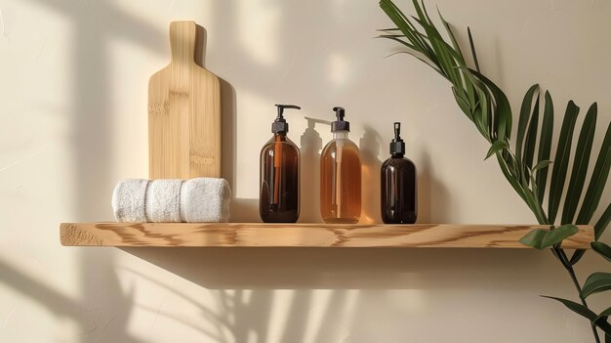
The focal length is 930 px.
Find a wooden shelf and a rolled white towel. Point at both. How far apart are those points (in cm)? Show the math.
Wooden shelf: at (305, 235), depth ≈ 153.1 cm
Rolled white towel: at (172, 200), depth ≈ 155.3 cm
Difference across the image ≈ 22.9 cm
Depth difference = 155.3 − 153.1 = 2.2 cm
Straight-line distance = √(difference across the image² + depth difference²) = √(22.9² + 2.2²) = 23.0 cm
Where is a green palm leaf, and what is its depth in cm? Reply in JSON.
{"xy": [561, 160], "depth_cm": 161.6}
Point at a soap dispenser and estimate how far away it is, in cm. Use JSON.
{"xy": [279, 174], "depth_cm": 161.9}
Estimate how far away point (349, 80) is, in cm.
170.4
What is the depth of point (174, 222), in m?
1.563
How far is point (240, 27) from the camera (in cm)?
171.2
